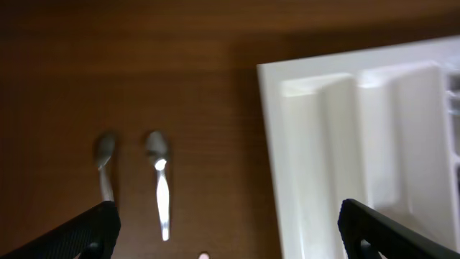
Prompt: Is the metal spoon at (157, 146) leftwards compared to the claw? True or false?
Response: true

Prompt: how far do I still have to push forward to be even with the metal spoon at (157, 146)
(Unit: centimeters)
Response: 18.3

